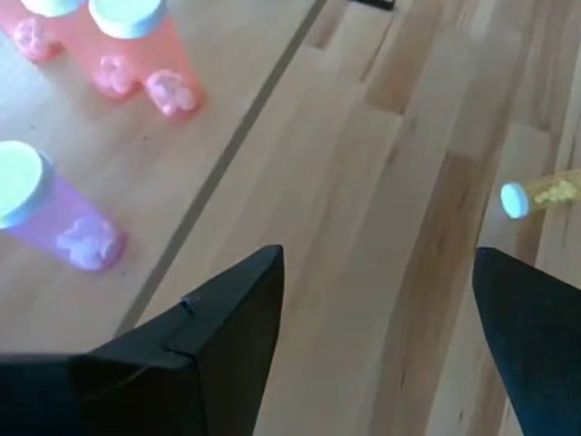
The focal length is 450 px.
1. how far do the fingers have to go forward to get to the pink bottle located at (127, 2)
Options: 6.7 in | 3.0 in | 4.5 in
3.0 in
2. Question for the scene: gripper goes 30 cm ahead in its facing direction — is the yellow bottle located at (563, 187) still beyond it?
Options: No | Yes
No
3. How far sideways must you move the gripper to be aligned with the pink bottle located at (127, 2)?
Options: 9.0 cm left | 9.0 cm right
9.0 cm left
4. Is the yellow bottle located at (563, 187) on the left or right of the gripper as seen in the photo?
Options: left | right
right
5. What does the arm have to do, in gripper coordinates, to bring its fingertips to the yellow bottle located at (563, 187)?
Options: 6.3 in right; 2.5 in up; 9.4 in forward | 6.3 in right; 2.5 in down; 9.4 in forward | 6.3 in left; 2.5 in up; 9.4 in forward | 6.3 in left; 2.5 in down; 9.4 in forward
6.3 in right; 2.5 in down; 9.4 in forward
